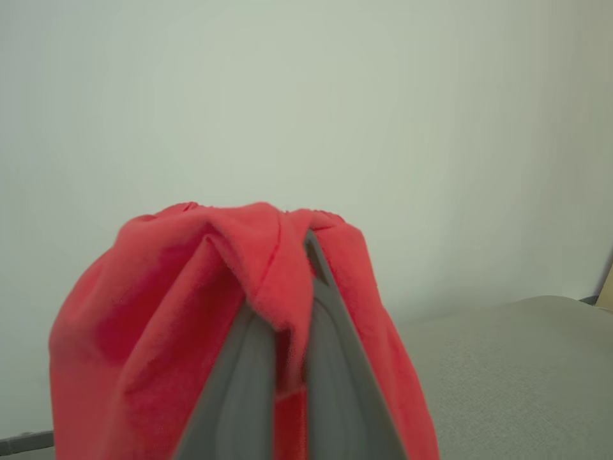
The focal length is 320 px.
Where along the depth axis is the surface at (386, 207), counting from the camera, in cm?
75.6
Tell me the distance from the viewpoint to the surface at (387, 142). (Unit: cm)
69.9
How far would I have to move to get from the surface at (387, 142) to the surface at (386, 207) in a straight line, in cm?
14.7
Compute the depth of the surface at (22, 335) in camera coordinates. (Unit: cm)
57.9
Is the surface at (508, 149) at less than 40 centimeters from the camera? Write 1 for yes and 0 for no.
0
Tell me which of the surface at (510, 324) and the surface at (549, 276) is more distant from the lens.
surface at (549, 276)
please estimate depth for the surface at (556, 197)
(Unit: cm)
88.0
